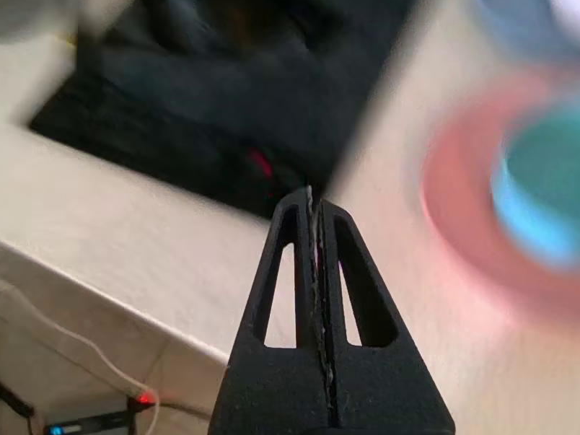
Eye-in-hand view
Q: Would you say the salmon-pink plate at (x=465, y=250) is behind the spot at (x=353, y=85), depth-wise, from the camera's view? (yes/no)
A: No
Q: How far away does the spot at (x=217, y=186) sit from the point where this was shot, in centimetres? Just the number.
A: 37.6
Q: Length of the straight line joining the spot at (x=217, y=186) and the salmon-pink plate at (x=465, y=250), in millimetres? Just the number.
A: 191
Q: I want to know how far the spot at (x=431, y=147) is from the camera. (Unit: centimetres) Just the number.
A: 35.0
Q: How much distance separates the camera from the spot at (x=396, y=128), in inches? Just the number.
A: 15.1
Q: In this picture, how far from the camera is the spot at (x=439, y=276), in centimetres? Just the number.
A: 32.7
